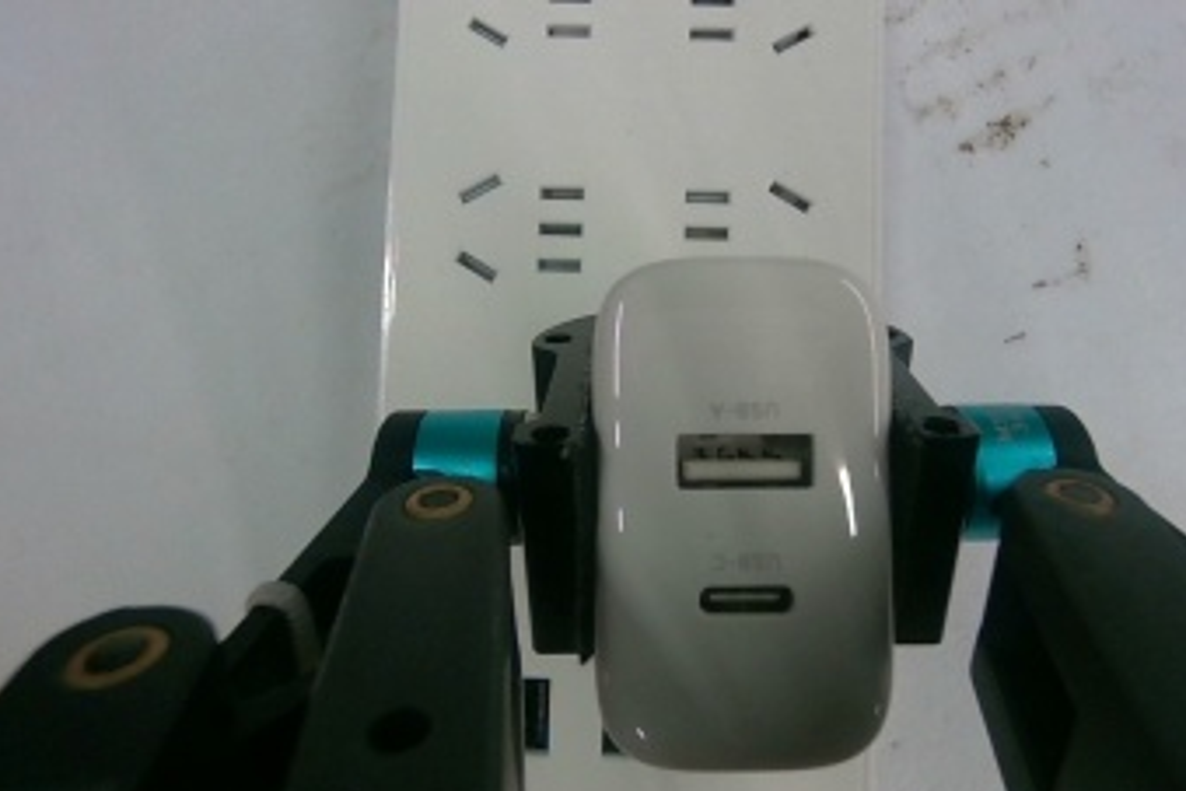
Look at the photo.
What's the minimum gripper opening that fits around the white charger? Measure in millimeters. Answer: 32
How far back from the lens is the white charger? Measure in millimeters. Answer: 84
